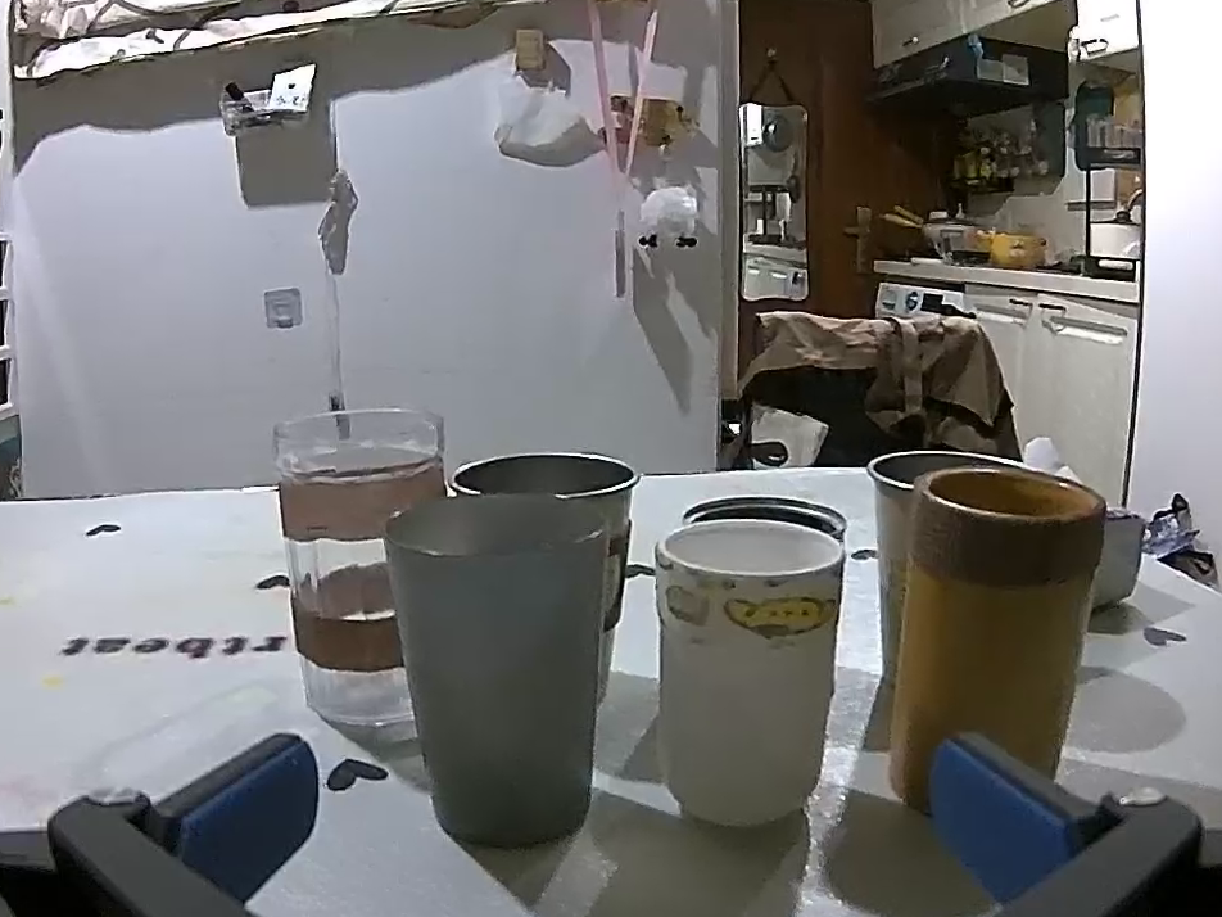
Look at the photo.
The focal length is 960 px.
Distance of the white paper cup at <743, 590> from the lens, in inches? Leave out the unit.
11.7

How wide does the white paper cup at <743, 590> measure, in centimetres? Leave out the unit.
5.8

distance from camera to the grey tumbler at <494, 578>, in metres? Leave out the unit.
0.293

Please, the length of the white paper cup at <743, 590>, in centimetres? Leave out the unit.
11.0

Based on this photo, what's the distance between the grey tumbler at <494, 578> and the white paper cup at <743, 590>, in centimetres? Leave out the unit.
7.7

